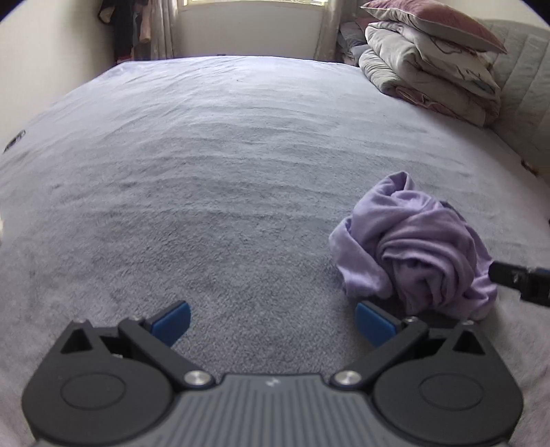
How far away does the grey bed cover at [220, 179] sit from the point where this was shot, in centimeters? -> 31 cm
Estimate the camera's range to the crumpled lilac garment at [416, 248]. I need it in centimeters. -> 16 cm
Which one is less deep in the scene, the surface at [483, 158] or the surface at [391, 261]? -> the surface at [391, 261]
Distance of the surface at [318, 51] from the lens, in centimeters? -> 190 cm
